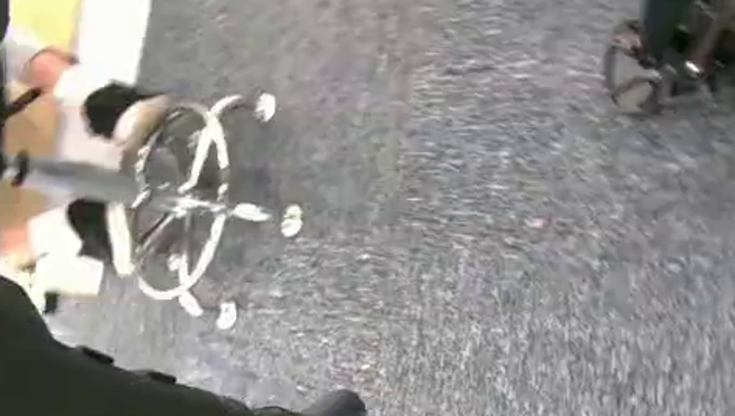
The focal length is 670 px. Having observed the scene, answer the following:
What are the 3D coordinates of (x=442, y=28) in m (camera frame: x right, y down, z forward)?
(0.103, -0.240, 0.920)

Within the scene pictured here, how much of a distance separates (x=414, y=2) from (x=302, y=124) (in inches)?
10.61

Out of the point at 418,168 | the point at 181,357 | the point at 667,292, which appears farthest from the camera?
the point at 181,357

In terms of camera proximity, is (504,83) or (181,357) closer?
(504,83)

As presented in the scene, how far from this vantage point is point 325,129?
1063 mm

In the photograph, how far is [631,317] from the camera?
639 mm

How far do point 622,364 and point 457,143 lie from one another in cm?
35.1

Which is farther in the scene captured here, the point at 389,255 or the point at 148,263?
the point at 148,263

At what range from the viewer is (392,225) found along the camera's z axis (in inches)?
36.04

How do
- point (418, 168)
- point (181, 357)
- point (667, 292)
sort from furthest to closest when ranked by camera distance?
point (181, 357)
point (418, 168)
point (667, 292)

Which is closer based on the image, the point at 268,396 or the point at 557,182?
the point at 557,182

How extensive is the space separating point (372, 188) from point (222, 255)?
0.373 m

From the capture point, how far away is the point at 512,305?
2.447 ft

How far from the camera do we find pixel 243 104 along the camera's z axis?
49.26 inches

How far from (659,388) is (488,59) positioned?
0.449 m

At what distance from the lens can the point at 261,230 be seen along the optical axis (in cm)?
113.6

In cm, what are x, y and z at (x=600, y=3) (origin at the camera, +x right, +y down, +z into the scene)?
(26.0, -22.7, 74.2)

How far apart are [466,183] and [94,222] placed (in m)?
0.823

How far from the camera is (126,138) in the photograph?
1247mm

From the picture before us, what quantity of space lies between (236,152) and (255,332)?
33.3 centimetres

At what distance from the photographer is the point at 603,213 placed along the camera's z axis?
685mm

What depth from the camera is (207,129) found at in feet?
4.159

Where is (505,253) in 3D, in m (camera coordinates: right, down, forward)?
(0.161, 0.053, 0.767)
